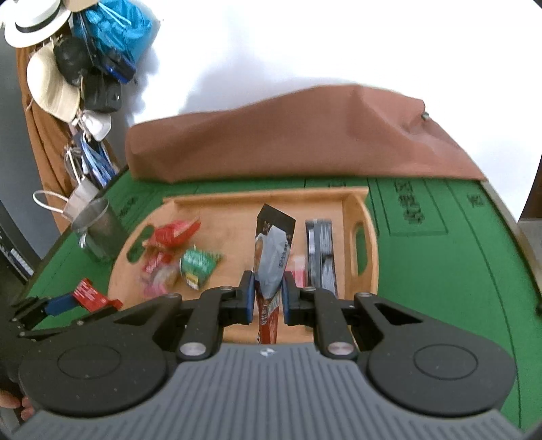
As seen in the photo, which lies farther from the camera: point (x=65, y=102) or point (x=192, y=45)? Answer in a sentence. Of point (x=65, y=102) and point (x=192, y=45), the more remote from the camera is point (x=192, y=45).
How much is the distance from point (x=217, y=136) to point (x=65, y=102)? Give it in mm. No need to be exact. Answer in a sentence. Measured point to point, point (x=217, y=136) and point (x=65, y=102) are 613 millimeters apart.
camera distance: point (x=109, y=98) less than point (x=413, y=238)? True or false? false
